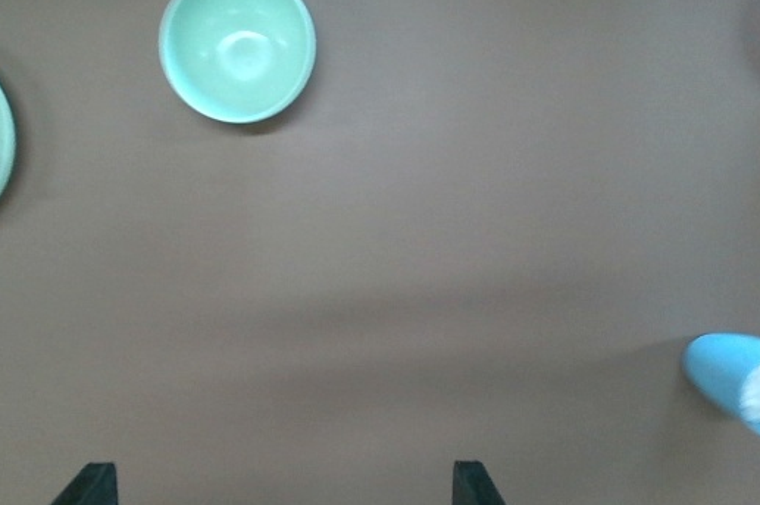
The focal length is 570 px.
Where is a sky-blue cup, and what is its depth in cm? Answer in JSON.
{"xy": [721, 361], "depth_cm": 51.6}
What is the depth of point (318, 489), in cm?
60.4
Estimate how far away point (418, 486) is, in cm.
60.0
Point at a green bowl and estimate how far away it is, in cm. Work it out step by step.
Location: (237, 43)
Edge pixels: (159, 44), (315, 44)
Apparent span = 315 - 159 = 156 px
Physical span: about 13.9 cm
Distance = focal length * physical span / apparent span = 570 * 13.9 / 156 = 50.8 cm
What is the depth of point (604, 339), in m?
0.575
